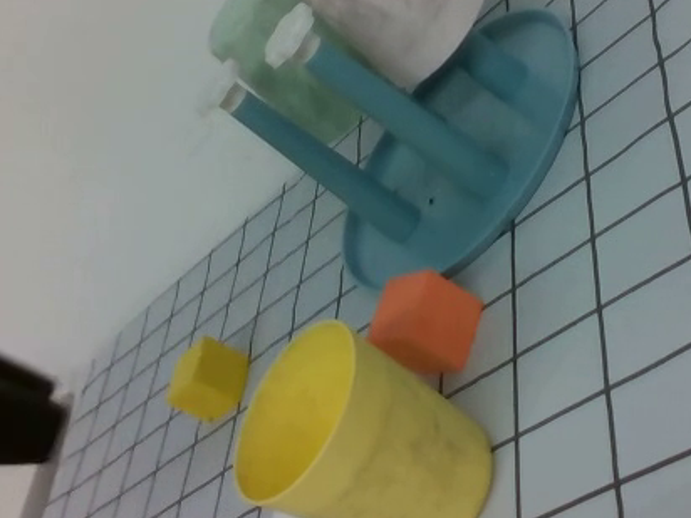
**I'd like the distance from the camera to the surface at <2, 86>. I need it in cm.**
65.2 centimetres

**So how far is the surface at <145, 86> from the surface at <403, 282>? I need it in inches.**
11.3 inches

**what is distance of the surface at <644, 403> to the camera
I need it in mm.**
331 millimetres

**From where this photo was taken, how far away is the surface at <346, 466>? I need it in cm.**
34.0 centimetres

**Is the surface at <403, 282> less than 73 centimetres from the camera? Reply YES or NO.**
YES

